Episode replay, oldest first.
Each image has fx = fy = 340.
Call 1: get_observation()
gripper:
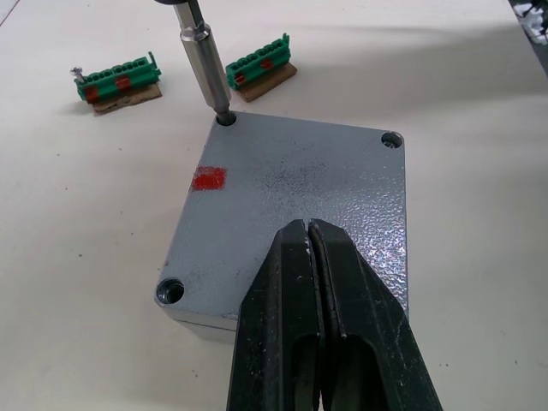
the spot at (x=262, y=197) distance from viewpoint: 4.3 inches
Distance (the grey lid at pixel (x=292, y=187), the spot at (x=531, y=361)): 5.2 inches
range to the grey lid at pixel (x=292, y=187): 4.4 inches
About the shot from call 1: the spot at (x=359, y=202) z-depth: 4.3 inches
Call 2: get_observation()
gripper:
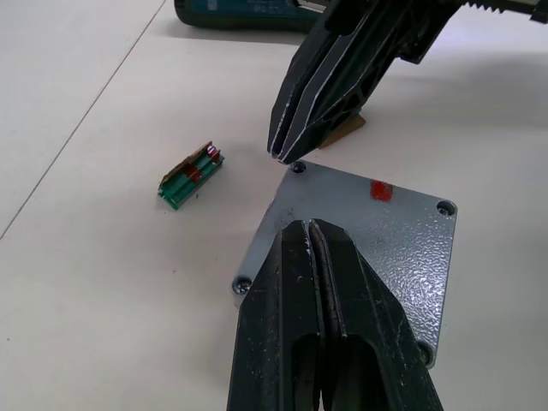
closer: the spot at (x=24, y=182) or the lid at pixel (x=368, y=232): The lid at pixel (x=368, y=232)
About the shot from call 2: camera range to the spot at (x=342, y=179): 5.6 inches
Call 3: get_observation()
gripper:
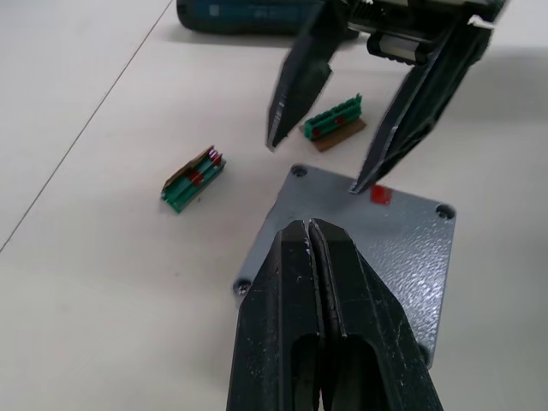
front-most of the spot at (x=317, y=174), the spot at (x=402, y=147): The spot at (x=402, y=147)
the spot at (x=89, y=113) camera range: 10.8 inches
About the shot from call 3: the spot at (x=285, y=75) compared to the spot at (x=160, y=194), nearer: The spot at (x=285, y=75)
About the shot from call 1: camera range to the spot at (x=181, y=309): 3.6 inches
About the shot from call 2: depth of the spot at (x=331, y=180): 5.5 inches
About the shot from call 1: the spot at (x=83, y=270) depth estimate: 6.1 inches
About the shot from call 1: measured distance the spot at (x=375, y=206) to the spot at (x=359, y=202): 0.2 inches
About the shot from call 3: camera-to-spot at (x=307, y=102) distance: 6.5 inches
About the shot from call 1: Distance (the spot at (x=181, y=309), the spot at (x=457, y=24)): 11.7 inches
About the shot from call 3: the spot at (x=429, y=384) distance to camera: 2.1 inches
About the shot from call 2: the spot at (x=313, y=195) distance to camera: 5.4 inches
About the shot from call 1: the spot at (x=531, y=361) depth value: 5.6 inches
